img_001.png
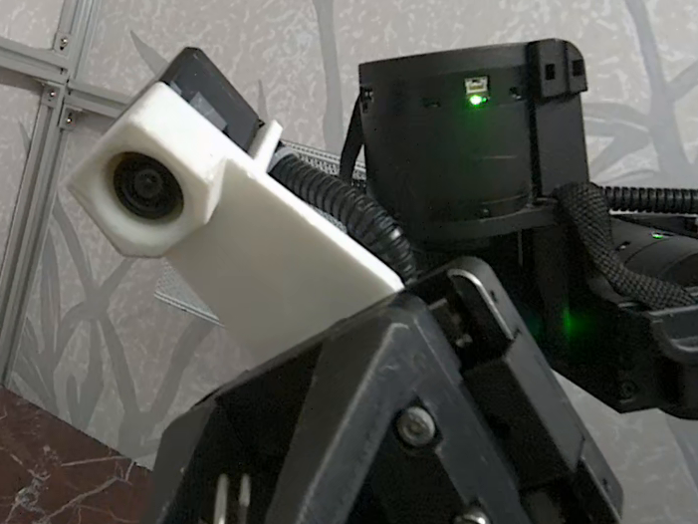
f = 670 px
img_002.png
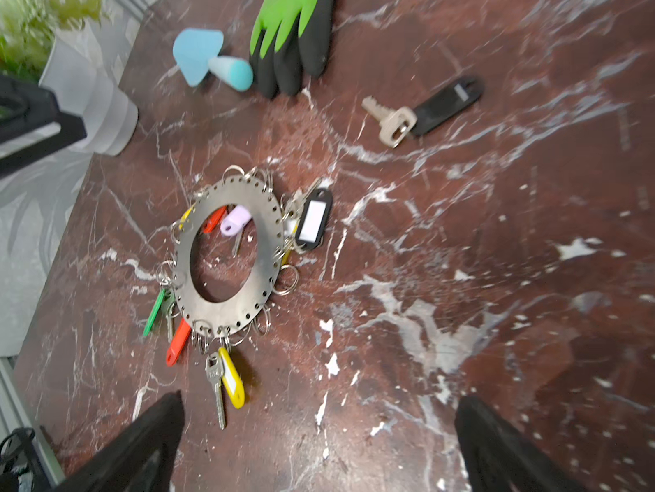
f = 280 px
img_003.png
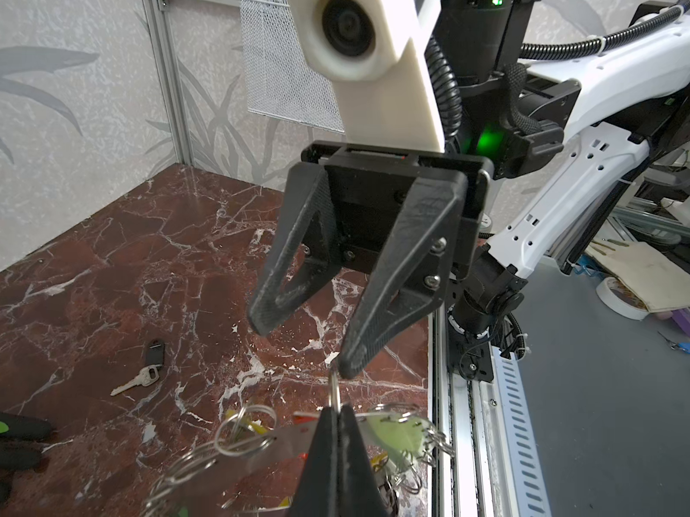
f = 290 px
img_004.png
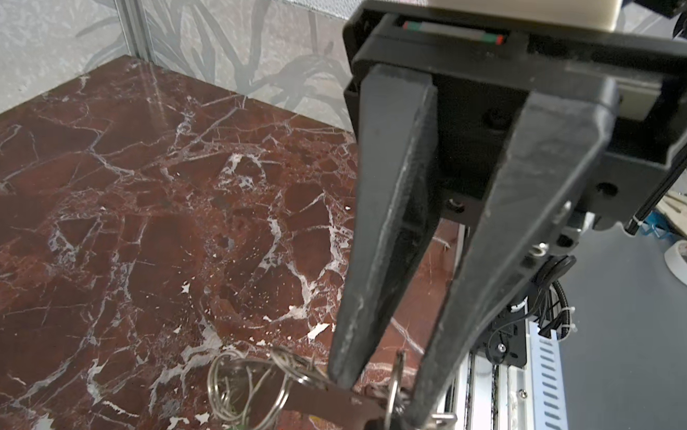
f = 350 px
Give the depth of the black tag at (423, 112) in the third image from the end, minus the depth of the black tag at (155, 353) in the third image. -21.1 centimetres
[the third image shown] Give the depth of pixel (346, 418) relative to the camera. 8.5 centimetres
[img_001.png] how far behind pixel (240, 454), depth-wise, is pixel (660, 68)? 49.2 centimetres
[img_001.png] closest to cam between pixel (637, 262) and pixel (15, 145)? pixel (637, 262)
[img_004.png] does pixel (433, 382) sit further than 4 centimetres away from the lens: yes
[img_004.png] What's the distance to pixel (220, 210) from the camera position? 51.4 centimetres
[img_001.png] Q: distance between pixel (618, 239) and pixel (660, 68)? 46.6 centimetres
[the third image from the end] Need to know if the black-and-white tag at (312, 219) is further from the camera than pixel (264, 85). no
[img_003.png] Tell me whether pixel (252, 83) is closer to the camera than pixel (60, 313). no
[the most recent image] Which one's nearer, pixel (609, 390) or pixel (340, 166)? pixel (609, 390)
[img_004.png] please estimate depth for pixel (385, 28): 11.2 centimetres
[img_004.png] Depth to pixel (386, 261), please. 9.7 centimetres
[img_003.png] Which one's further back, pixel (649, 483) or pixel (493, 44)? pixel (649, 483)
